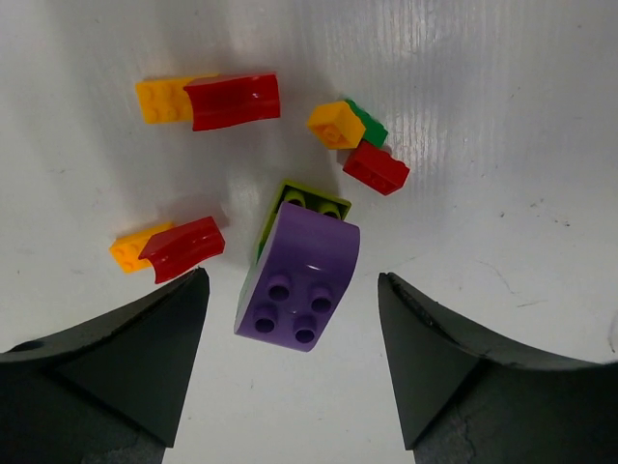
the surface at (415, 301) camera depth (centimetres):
11.2
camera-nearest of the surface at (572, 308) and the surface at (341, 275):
surface at (341, 275)
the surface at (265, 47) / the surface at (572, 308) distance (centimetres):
22.9
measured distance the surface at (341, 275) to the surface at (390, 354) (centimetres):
3.3
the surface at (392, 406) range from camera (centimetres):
27.0
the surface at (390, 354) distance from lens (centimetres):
13.2
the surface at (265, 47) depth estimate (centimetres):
14.9
